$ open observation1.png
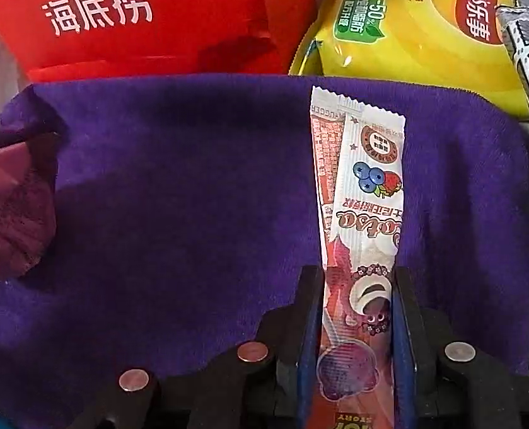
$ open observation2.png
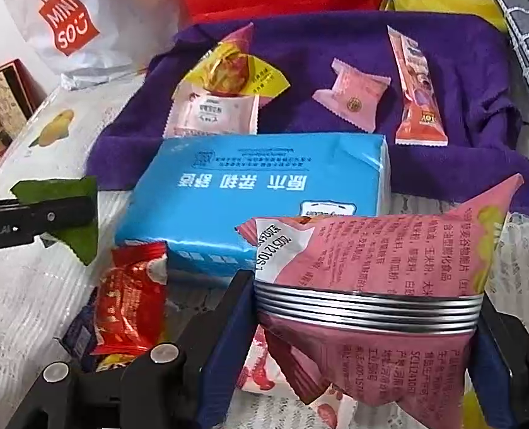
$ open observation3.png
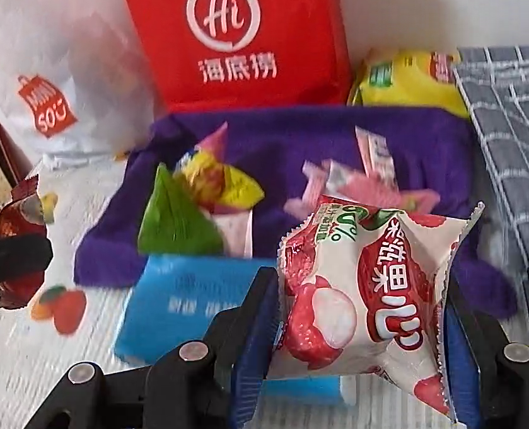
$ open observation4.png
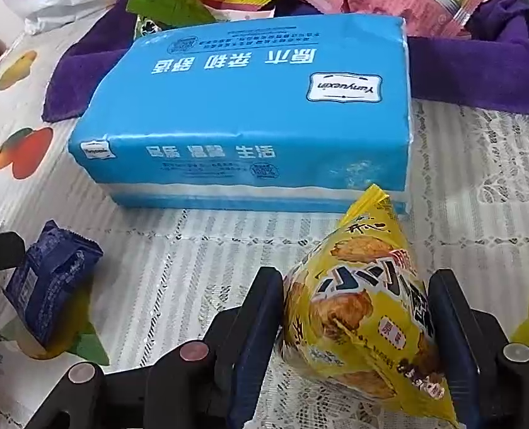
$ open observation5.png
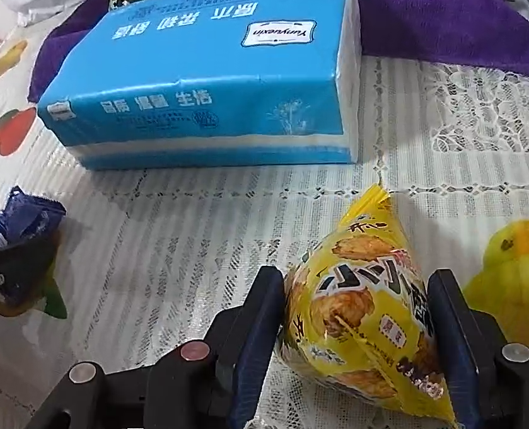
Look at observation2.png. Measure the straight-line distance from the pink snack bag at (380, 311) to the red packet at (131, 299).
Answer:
Approximately 5.9 inches
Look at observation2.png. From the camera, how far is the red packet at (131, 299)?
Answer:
Approximately 7.8 inches
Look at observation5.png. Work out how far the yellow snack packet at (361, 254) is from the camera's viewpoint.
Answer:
Approximately 3.8 inches
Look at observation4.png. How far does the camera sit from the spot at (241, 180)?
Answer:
Approximately 6.3 inches
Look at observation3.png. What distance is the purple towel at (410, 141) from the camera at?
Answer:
Approximately 14.3 inches
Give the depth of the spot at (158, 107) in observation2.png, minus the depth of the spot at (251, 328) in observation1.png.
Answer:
7.8 inches
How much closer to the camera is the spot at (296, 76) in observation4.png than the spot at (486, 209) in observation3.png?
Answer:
6.2 inches
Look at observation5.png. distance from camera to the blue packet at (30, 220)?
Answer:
Approximately 7.2 inches
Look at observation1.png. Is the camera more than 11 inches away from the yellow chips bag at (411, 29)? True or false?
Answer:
False
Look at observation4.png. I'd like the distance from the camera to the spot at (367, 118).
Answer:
Approximately 5.0 inches
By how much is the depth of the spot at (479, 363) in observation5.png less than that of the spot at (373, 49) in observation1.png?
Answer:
4.8 inches
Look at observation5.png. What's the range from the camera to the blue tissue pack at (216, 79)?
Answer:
Approximately 5.3 inches
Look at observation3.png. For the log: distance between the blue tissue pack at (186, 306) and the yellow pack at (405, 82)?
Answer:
Approximately 12.7 inches
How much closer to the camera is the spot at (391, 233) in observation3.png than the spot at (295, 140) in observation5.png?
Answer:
2.1 inches
